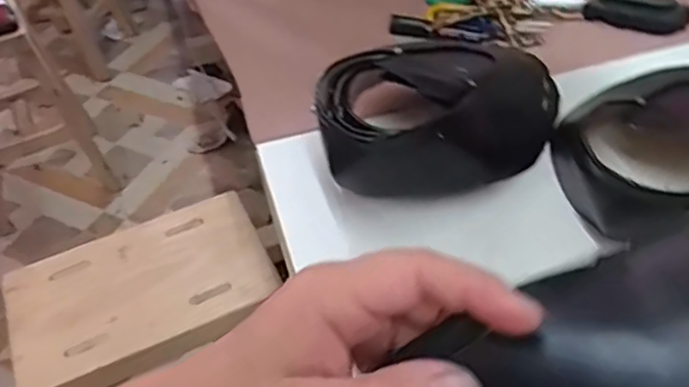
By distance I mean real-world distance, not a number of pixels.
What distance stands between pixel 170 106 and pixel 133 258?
104.7 centimetres

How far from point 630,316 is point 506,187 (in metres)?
0.286

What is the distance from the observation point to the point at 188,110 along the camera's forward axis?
68.99 inches

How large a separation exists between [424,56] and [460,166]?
0.328ft

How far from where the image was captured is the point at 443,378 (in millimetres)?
196

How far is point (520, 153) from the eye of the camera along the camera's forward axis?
484 millimetres

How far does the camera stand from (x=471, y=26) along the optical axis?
0.687m

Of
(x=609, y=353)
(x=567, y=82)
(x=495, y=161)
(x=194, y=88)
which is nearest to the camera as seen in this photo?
(x=609, y=353)

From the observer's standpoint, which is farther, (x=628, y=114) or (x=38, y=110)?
(x=38, y=110)

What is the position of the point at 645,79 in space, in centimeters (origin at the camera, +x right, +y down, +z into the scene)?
(26.7, -10.1, 54.9)

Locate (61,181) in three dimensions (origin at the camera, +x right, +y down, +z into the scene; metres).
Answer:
(-0.722, -0.032, 1.578)

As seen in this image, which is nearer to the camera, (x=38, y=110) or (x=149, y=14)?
(x=38, y=110)

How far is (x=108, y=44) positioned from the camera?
75.70 inches

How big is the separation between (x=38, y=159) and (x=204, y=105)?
45.2 centimetres

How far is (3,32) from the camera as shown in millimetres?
1166

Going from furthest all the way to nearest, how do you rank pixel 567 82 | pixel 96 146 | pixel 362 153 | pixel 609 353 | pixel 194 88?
pixel 194 88 → pixel 96 146 → pixel 567 82 → pixel 362 153 → pixel 609 353

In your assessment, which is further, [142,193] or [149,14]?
[149,14]

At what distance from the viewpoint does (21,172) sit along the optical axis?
154.1 centimetres

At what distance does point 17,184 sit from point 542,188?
4.660 feet

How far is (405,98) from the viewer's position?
0.573 m

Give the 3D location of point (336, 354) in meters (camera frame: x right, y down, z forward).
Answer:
(-0.003, 0.052, 0.199)

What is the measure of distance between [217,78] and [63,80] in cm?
45.2

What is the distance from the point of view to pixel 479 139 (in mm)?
445
